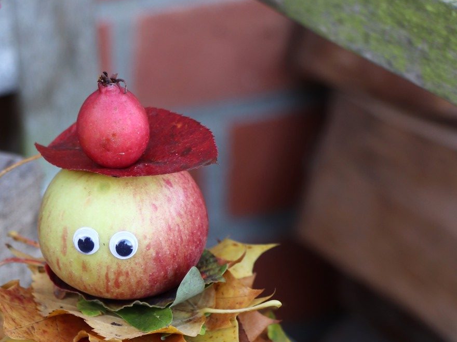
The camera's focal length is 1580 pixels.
Tell me the distance between the camera and the red leaf hat. (Unit: metres) Just the number.
0.702
What is the longest dimension of the red leaf hat? (Unit: metres) Just the number.
0.077
Find the depth of the yellow and red apple. (Unit: metres) Just the number.
0.689
Hey, how wide's the yellow and red apple? (Unit: metres) Just the number.
0.073
How far does the camera sit from the orange brick seen at (211, 53)? (Unit: metres) Just the number.
1.371
